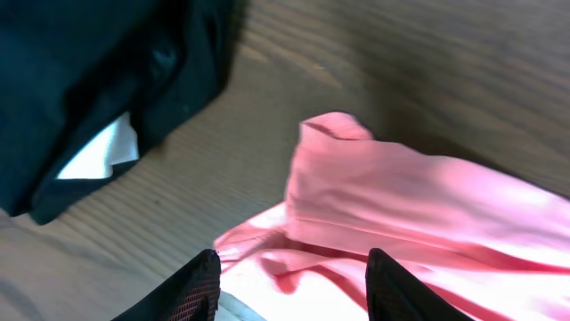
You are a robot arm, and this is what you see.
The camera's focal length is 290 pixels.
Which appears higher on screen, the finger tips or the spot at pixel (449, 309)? The finger tips
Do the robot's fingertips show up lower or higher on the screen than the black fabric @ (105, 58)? Lower
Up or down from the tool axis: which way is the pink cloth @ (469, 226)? Down
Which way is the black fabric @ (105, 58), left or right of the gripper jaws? Left
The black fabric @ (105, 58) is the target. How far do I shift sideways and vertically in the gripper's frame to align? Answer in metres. Left: 0.091 m and up: 0.055 m
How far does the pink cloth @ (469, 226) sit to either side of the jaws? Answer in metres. Right: 0.116 m
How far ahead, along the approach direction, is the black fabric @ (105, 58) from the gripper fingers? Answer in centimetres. Approximately 8.2 cm
